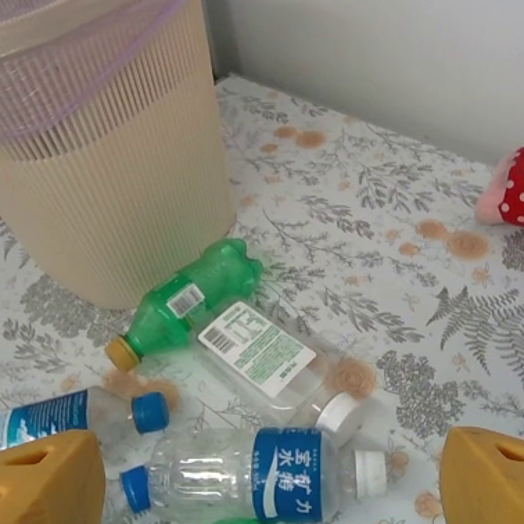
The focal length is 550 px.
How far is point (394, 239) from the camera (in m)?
0.573
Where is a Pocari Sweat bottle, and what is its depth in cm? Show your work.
Position in the image: (275, 474)
Endpoints: (121, 478), (385, 473)
Size in pixels = √((385 - 121)² + (478 - 473)²) = 264 px
Real size ≈ 18.6 cm
Depth = focal length · real size / size in pixels = 550 · 18.6 / 264 = 38.8 cm
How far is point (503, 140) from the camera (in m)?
0.648
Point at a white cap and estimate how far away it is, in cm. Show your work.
Position in the image: (370, 467)
Endpoints: (370, 451), (370, 495)
Size in pixels = 495 - 451 = 44 px
Real size ≈ 2.8 cm
Depth = focal length · real size / size in pixels = 550 · 2.8 / 44 = 35.0 cm
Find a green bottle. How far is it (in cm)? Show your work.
Position in the image: (179, 307)
Endpoints: (112, 360), (248, 258)
Size in pixels = √((248 - 112)² + (360 - 258)²) = 170 px
Real size ≈ 15.1 cm
Depth = focal length · real size / size in pixels = 550 · 15.1 / 170 = 48.9 cm
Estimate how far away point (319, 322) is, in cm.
51.2
